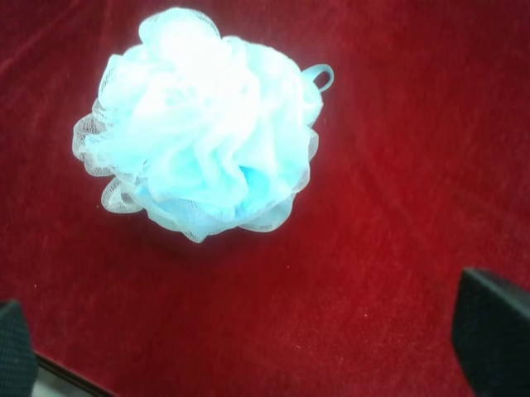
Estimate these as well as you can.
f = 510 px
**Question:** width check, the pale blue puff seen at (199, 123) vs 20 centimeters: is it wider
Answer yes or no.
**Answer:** No

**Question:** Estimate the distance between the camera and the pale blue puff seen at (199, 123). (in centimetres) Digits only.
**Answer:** 26.9

